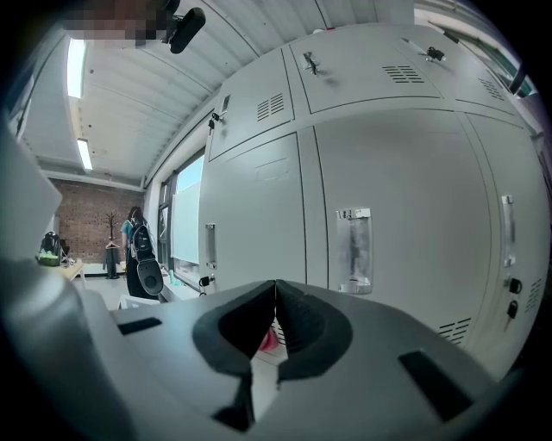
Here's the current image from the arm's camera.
From the surface at <294, 314>, how far is the surface at <297, 289>?
A. 1.2 inches
B. 0.7 inches
C. 3.0 inches
D. 1.9 inches
B
Can you tell how far the surface at <297, 289> is from the camera?
A. 7.6 inches
B. 3.6 inches
B
How far away does the surface at <294, 314> sit from the point where this was shot?
A. 1.9 inches
B. 3.1 inches
B
Along the viewing direction, how far away is the surface at <171, 221>?
A. 87.8 inches
B. 58.3 inches
C. 38.7 inches
D. 132.3 inches
A
